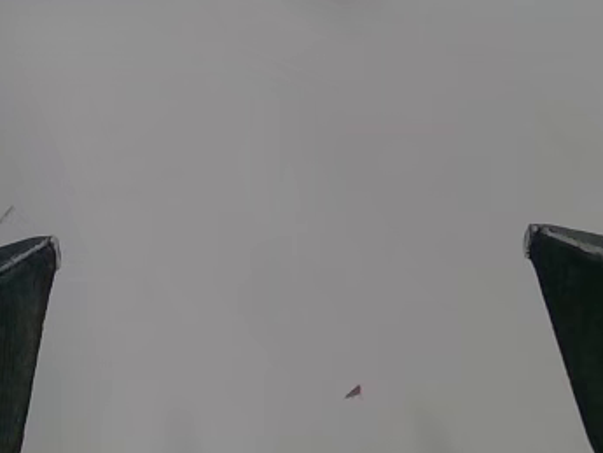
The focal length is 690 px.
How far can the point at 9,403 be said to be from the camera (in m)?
0.081

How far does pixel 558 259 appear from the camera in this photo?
98mm

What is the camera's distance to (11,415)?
82 mm

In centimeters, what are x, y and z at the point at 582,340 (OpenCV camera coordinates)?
(3.7, 1.5, 9.3)

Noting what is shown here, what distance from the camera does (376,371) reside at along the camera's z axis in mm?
237

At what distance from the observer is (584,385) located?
94 mm

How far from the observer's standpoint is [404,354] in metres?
0.240

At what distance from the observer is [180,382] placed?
230 mm

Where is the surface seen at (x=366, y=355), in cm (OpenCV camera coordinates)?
(2.2, 4.4, 24.0)

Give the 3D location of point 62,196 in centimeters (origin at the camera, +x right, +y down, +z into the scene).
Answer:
(-10.0, -1.2, 27.7)

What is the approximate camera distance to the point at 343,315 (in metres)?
0.248

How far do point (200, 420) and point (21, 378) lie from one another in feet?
0.474

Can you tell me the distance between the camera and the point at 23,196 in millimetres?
280
